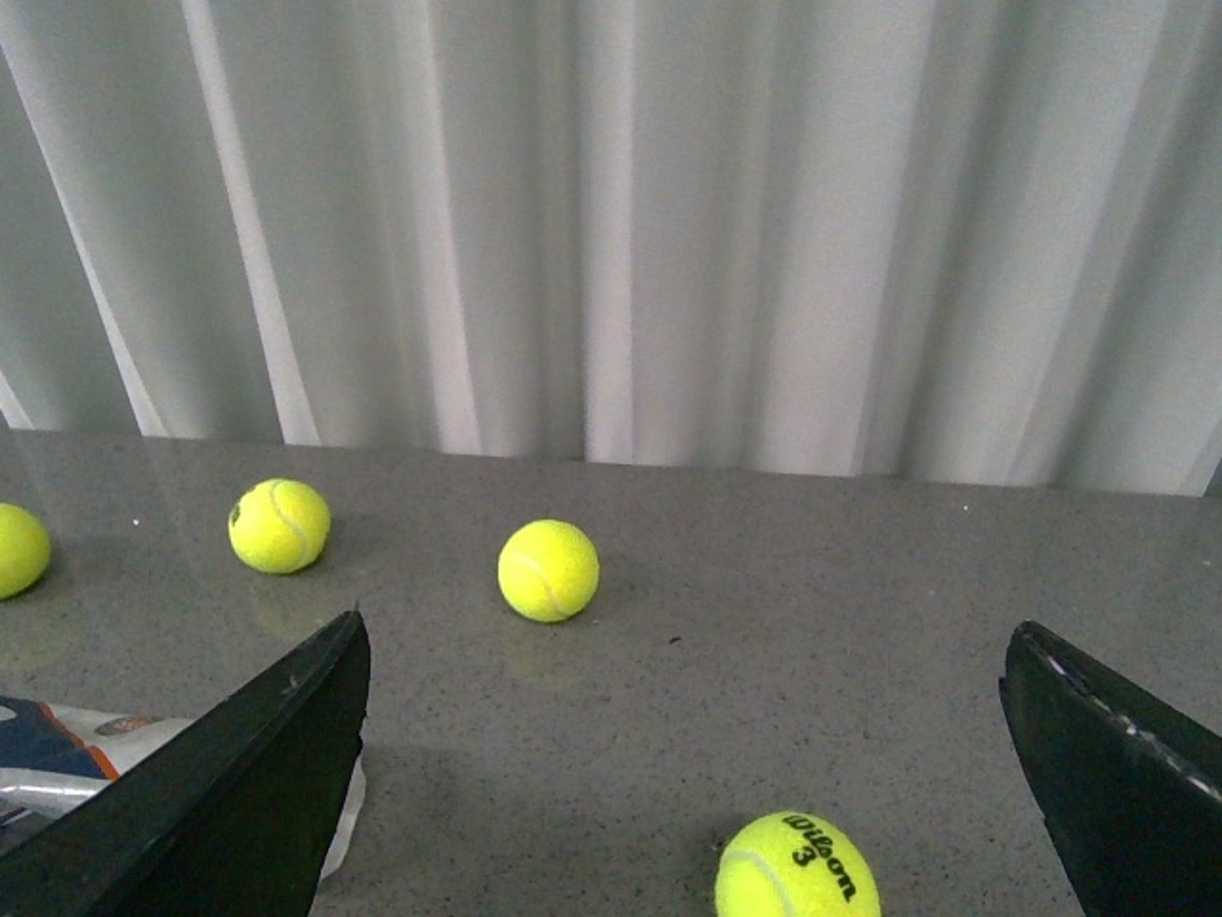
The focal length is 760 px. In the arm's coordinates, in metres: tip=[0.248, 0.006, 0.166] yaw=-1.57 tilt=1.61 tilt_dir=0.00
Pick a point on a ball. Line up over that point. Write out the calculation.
Ball: pixel (548, 558)
Going straight down, the gripper lands: below the picture
Error right in the picture ≈ -0.055 m
Error up in the picture ≈ 0.334 m
Picture right, in the arm's axes = (cos(yaw), sin(yaw)) = (cos(-1.57), sin(-1.57)) = (0.001, -1.000)
Picture up, in the arm's axes = (-sin(yaw), cos(yaw)) = (1.000, 0.001)
Move = error right * picture right + error up * picture up = -0.055 * (0.001, -1.000) + 0.334 * (1.000, 0.001) = (0.334, 0.055) m
New position = tip + move = (0.248, 0.006) + (0.334, 0.055) = (0.582, 0.061) m
Distance to move = sqrt(0.334^2 + 0.055^2) = 0.338 m
Lined up already (within 0.02 m)? 0.338 >= 0.02, so no
